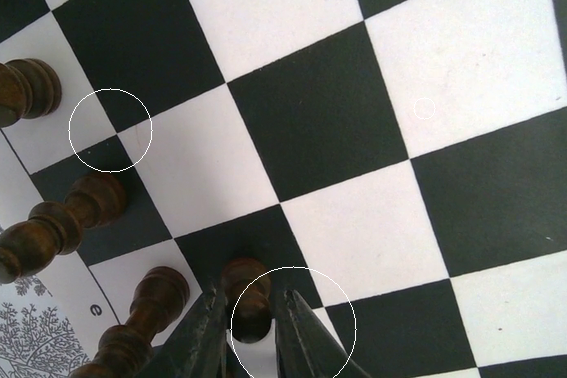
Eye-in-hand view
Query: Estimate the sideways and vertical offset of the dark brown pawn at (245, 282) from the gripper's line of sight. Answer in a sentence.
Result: 1 mm to the left and 3 mm up should do it.
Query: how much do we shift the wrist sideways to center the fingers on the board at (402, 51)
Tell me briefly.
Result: Roughly 36 mm to the right.
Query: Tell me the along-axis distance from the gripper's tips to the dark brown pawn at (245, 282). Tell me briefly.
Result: 7 mm.
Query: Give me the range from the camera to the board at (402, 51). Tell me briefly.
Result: Roughly 85 mm.
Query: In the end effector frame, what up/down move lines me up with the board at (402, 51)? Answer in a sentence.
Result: I'd say 64 mm up.
